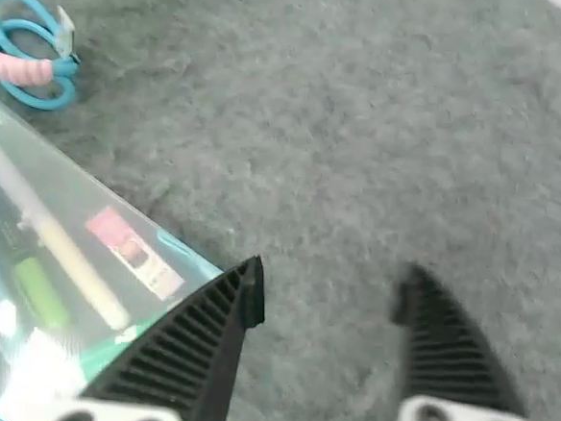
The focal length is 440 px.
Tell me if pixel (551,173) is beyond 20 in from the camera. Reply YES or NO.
NO.
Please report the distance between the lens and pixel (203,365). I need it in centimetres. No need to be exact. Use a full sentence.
From where the picture was taken, pixel (203,365) is about 9 cm away.
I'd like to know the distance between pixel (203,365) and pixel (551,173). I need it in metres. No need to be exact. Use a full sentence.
The distance of pixel (203,365) from pixel (551,173) is about 0.30 m.
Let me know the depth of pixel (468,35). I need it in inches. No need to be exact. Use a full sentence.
The z-distance from the camera to pixel (468,35) is 13 in.
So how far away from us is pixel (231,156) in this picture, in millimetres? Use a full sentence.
Pixel (231,156) is at a depth of 275 mm.
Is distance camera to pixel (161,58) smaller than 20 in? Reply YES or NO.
YES.
